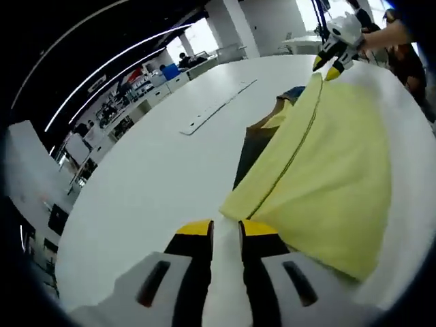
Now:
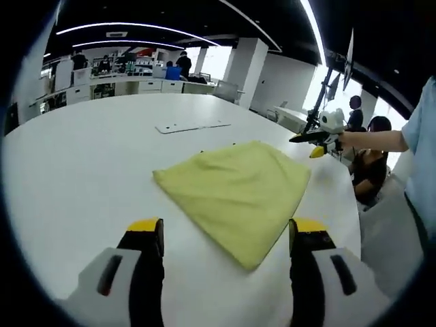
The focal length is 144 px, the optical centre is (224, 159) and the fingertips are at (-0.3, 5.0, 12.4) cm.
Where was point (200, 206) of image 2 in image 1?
[287, 217]
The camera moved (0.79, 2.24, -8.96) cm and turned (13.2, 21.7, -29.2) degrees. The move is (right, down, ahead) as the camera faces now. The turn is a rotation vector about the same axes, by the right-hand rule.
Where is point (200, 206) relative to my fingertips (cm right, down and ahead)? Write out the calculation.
Same point in image 1: (287, 217)
Lens distortion: too large to triangulate
Estimated depth ~ 19.0 cm
Right of the camera ~ -3.3 cm
Down from the camera ~ 6.4 cm
Offset = (right, down, depth) - fingertips = (-3.3, 6.4, 19.0) - (-0.3, 5.0, 12.4) = (-3.0, 1.4, 6.6) cm
Between the fingers? no
